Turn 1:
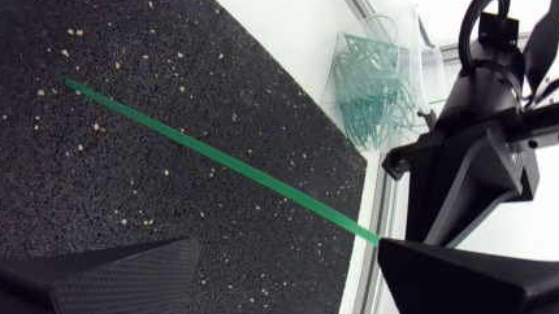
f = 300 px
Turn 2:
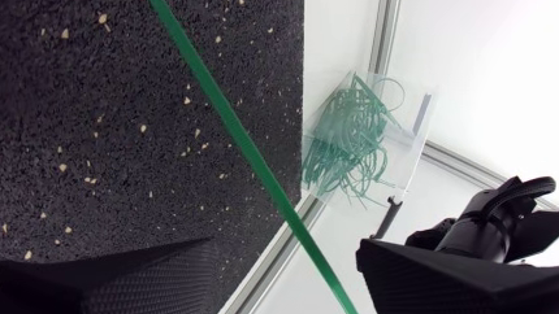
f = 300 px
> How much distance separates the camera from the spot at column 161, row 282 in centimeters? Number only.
6.8
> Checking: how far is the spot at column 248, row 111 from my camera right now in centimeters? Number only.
27.8
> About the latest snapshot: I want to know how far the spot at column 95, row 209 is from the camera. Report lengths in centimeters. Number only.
16.1
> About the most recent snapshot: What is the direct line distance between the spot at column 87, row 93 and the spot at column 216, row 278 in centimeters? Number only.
30.5
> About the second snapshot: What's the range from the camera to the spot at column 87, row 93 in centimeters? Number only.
13.0
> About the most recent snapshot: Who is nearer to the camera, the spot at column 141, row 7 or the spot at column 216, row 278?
spot at column 141, row 7
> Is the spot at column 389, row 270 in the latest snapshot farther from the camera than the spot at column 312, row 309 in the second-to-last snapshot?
nope
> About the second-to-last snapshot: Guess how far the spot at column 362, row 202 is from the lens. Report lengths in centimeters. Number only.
55.3
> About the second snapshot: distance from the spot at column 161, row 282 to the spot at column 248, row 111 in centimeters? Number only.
22.3
